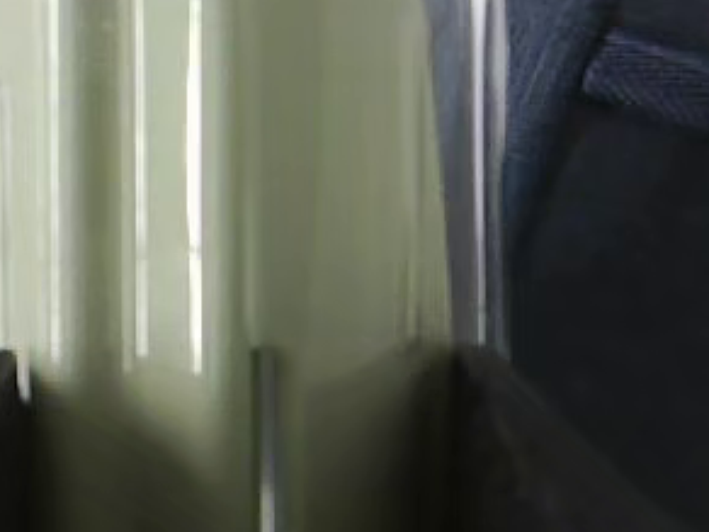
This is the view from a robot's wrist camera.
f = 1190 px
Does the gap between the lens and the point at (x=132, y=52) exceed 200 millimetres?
nope
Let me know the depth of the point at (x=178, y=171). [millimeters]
around 96 millimetres
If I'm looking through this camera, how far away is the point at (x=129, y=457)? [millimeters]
around 101 millimetres
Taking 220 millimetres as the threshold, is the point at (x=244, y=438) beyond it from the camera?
nope
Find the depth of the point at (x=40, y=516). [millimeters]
around 109 millimetres
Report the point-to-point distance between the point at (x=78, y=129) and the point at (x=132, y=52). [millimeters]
around 8 millimetres
